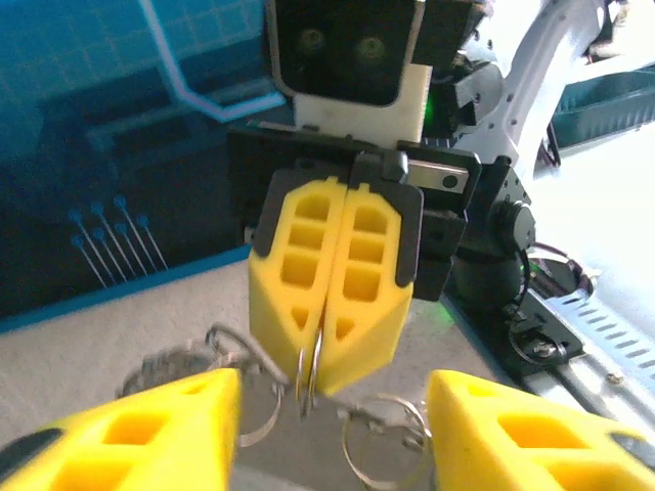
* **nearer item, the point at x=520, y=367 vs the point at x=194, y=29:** the point at x=520, y=367
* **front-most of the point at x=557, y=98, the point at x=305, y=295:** the point at x=305, y=295
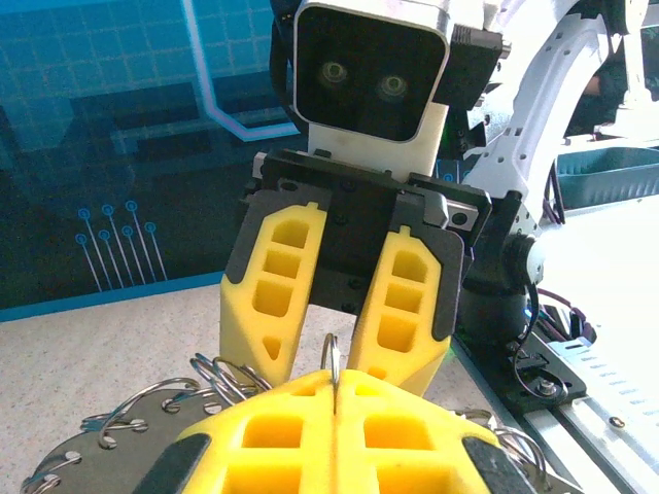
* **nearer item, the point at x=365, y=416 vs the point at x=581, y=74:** the point at x=365, y=416
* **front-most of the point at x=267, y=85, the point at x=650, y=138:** the point at x=267, y=85
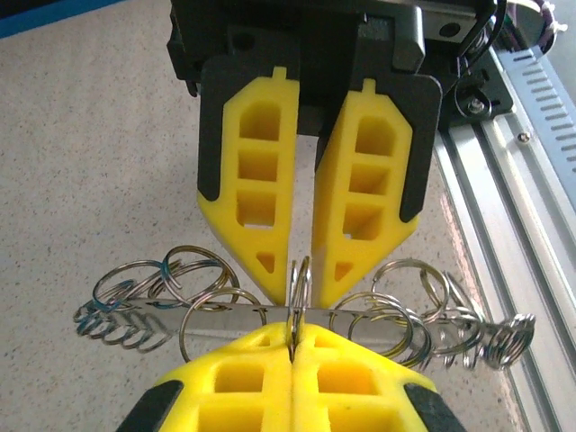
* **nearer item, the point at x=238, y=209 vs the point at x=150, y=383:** the point at x=238, y=209
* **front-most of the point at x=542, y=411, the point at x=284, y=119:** the point at x=284, y=119
